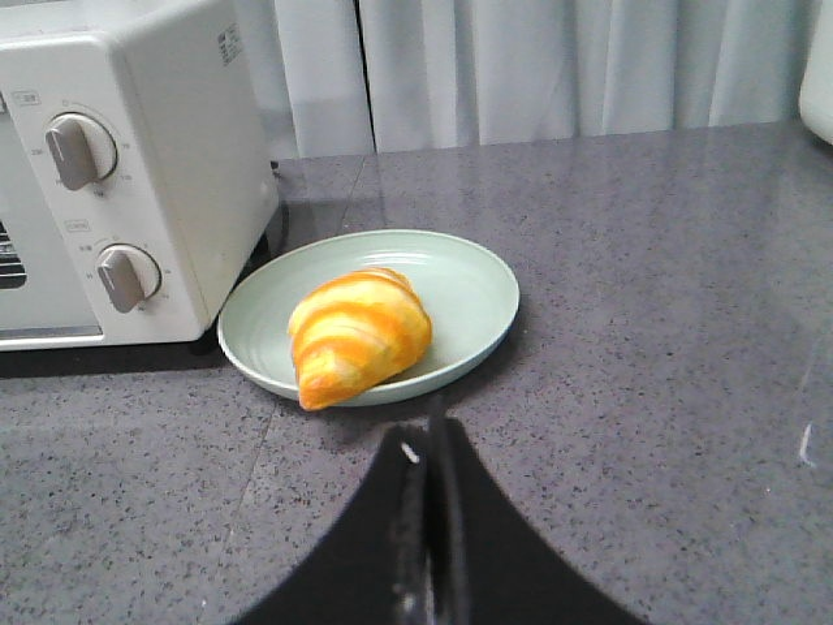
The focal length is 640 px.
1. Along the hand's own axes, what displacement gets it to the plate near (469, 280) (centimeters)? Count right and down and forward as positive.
[3.5, 7.8, 33.4]
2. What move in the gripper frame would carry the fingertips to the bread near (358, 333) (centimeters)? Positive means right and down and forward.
[-3.3, 6.4, 20.6]
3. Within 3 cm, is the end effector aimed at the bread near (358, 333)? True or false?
false
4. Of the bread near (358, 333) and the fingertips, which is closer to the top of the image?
the bread near (358, 333)
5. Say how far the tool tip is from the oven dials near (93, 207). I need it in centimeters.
30.4
